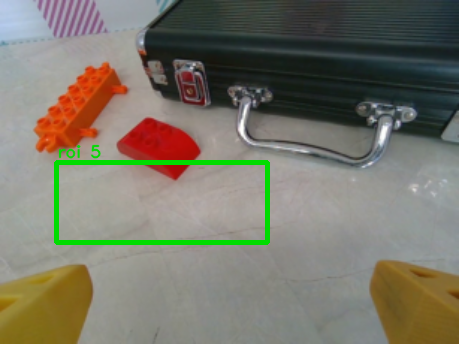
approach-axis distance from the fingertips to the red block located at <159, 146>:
0.130 m.
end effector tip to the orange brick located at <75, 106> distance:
0.231 m.
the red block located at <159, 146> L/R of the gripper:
Left.
